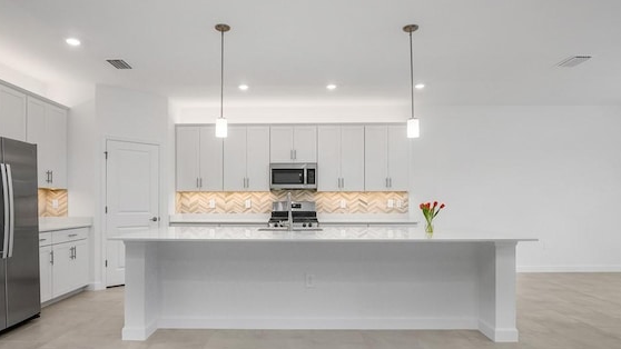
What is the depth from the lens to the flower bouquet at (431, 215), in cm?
326.6
